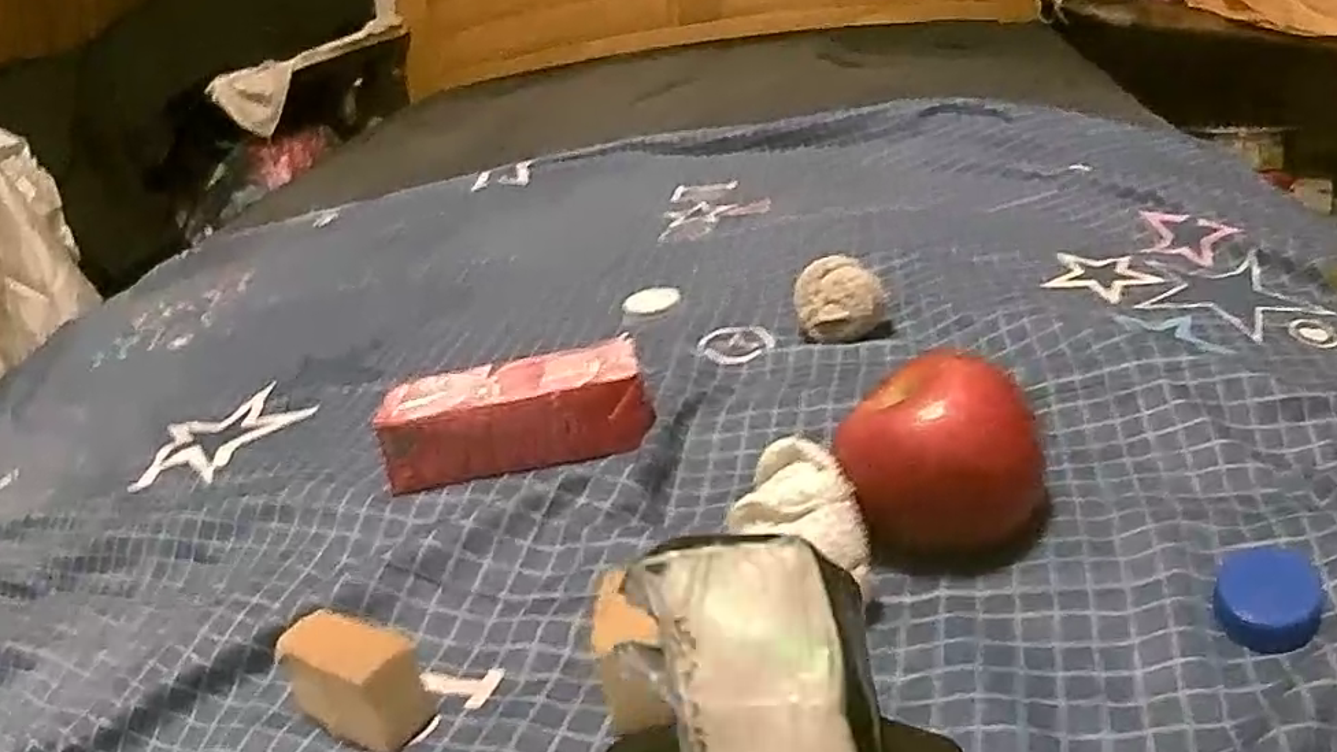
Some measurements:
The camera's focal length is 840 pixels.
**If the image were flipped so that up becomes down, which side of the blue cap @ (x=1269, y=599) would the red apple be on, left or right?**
left

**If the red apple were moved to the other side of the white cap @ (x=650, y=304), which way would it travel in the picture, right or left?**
left

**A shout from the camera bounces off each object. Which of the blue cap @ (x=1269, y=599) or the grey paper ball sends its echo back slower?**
the grey paper ball

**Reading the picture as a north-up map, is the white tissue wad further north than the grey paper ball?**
no

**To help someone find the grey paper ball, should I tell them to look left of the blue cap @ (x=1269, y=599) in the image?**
yes

